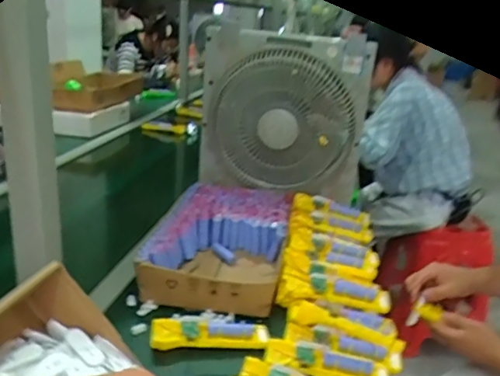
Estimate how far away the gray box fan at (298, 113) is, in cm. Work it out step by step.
Endpoints: (203, 99), (365, 114)
True size: about 35.2 cm
Size in the image = sqrt((365 - 203)^2 + (114 - 99)^2) = 163 px
Focal length: about 520 px
Depth = focal length * true size / size in the image = 520 * 35.2 / 163 = 112.3 cm
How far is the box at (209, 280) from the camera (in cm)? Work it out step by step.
Endpoints: (135, 256), (279, 274)
True size: about 26.4 cm
Size in the image = sqrt((279 - 135)^2 + (274 - 256)^2) = 145 px
Depth = focal length * true size / size in the image = 520 * 26.4 / 145 = 94.7 cm
